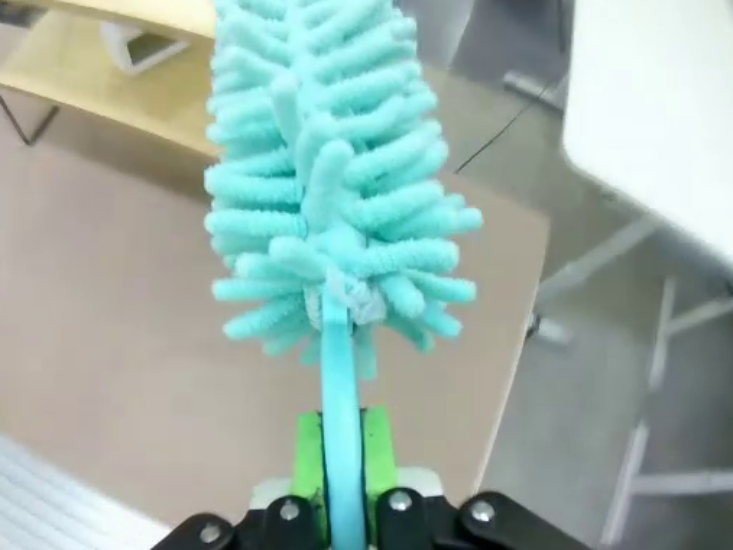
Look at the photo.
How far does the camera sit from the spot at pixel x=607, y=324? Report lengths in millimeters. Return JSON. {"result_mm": 1746}
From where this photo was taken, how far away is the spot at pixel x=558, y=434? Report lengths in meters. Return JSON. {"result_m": 1.583}
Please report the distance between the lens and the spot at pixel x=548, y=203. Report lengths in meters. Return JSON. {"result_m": 1.842}
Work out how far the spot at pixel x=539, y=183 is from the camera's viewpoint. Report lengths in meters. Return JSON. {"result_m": 1.865}
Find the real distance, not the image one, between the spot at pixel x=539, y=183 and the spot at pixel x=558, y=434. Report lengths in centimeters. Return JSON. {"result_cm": 90.8}
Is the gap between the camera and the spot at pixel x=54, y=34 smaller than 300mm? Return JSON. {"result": false}
